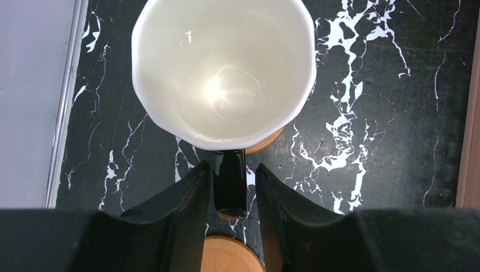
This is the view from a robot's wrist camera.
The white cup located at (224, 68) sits 2.3 inches from the gripper's fingertips.
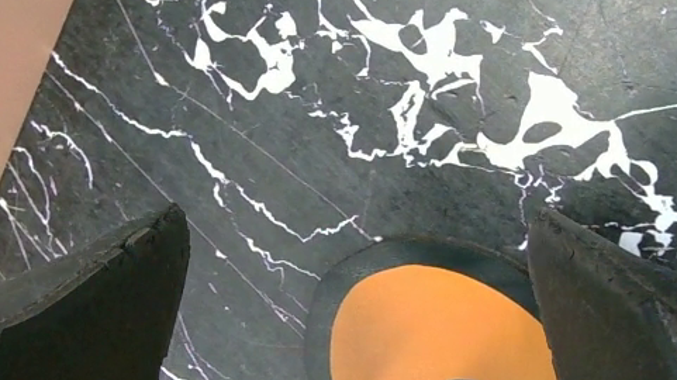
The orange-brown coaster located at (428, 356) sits 2.1 inches from the gripper's fingertips.
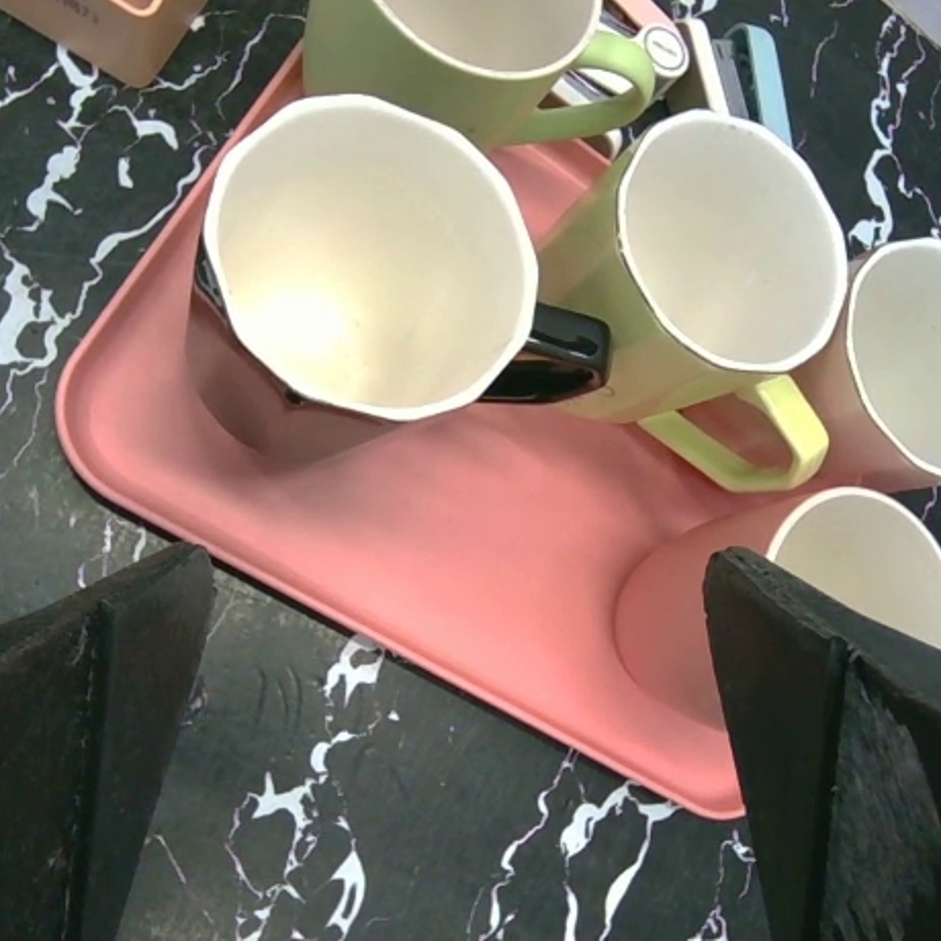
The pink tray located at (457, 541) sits 7.1 inches from the gripper's fingertips.
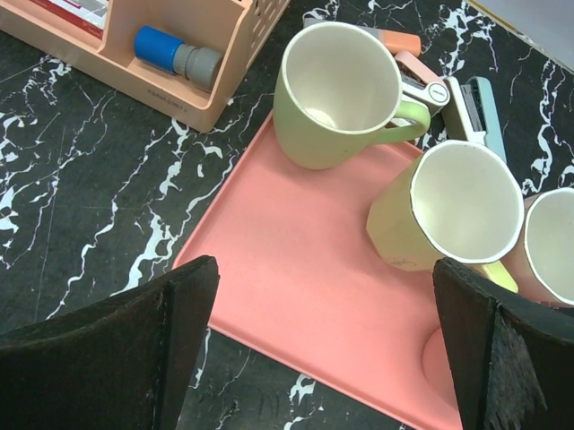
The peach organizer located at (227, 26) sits 8.7 inches from the gripper's fingertips.
